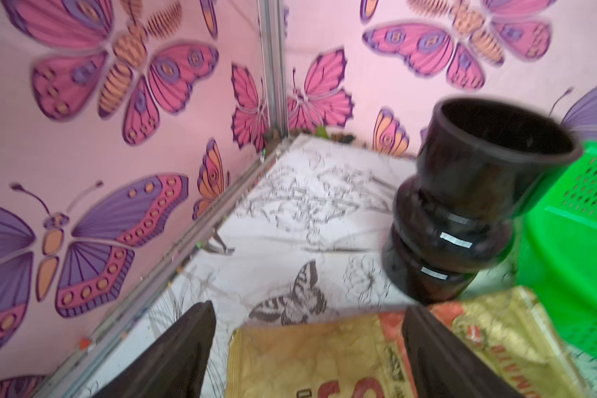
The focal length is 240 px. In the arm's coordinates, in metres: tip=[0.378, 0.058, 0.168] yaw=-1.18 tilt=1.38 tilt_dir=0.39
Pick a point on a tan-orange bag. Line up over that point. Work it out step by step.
Tan-orange bag: pixel (311, 356)
Going straight down, the gripper lands: below the picture
Error right in the picture ~ 0.004 m
Error up in the picture ~ 0.030 m
Picture right, in the arm's axes = (cos(yaw), sin(yaw)) = (cos(-1.18), sin(-1.18)) = (0.381, -0.925)
Picture up, in the arm's axes = (-sin(yaw), cos(yaw)) = (0.925, 0.381)
Move = error right * picture right + error up * picture up = 0.004 * (0.381, -0.925) + 0.030 * (0.925, 0.381) = (0.029, 0.008) m
Target = tip + move = (0.378, 0.058) + (0.029, 0.008) = (0.407, 0.066) m
Length of the move = sqrt(0.029**2 + 0.008**2) = 0.030 m
Lined up before the move (within 0.02 m)? 0.030 >= 0.02, so no
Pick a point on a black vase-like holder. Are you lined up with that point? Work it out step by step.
Black vase-like holder: pixel (469, 203)
Going straight down, the gripper lands: below the picture
Error right in the picture ~ 0.111 m
Error up in the picture ~ 0.079 m
Picture right, in the arm's axes = (cos(yaw), sin(yaw)) = (cos(-1.18), sin(-1.18)) = (0.381, -0.925)
Picture up, in the arm's axes = (-sin(yaw), cos(yaw)) = (0.925, 0.381)
Move = error right * picture right + error up * picture up = 0.111 * (0.381, -0.925) + 0.079 * (0.925, 0.381) = (0.115, -0.073) m
Target = tip + move = (0.378, 0.058) + (0.115, -0.073) = (0.493, -0.015) m
Length of the move = sqrt(0.115**2 + (-0.073)**2) = 0.136 m
Lined up (within 0.02 m)? 0.136 >= 0.02, so no
